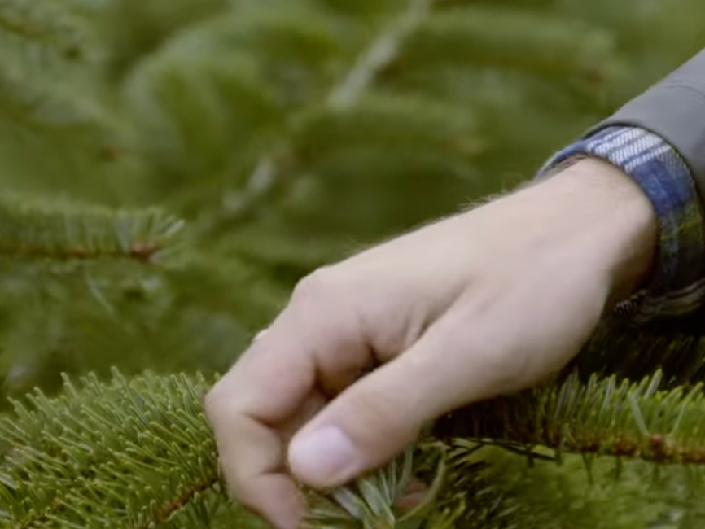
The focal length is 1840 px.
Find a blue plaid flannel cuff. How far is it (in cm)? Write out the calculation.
Position in the image: (671, 212)
Edge pixels: (620, 125), (692, 312)
Apparent size = sqrt((692 - 620)^2 + (312 - 125)^2) = 200 px
Actual size: about 6.9 cm
Distance from the camera = focal length * actual size / apparent size = 1840 * 6.9 / 200 = 63.5 cm
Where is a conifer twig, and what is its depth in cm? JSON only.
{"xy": [333, 102], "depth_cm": 108.4}
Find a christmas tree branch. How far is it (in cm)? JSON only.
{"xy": [48, 230], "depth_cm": 76.0}
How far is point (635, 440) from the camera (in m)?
0.56
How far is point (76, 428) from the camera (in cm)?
60.7
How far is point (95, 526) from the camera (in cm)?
55.9
